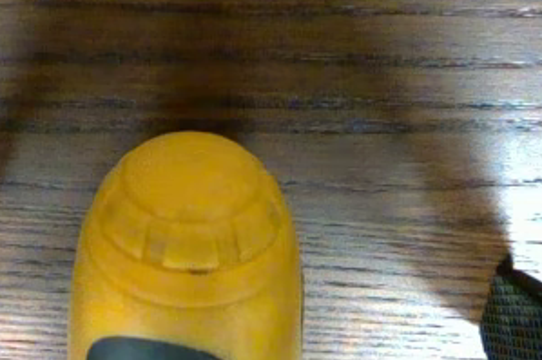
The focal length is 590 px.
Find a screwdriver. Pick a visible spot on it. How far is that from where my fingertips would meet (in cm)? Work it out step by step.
Where the fingertips would meet: pixel (204, 305), depth ≈ 9.5 cm
Screwdriver: pixel (185, 263), depth ≈ 6.1 cm
Forward = object depth - fingertip depth = 6.1 - 9.5 = -3.4 cm
Right of the fingertips ≈ -0.2 cm
Down from the fingertips ≈ -1.7 cm
Total distance = √(forward² + right² + down²) = √((-3.4)² + (-0.2)² + (-1.7)²) = 3.8 cm
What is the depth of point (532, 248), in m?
0.092
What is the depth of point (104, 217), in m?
0.065
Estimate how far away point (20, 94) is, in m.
0.083
